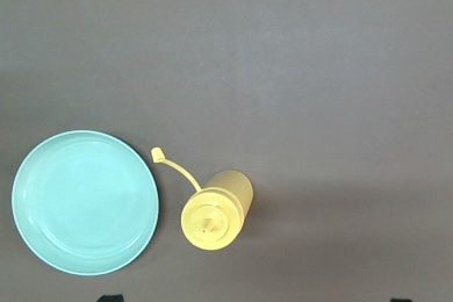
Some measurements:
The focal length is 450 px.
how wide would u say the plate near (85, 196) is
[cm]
Approximately 19.8 cm.
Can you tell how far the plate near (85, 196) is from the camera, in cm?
About 61.6 cm.
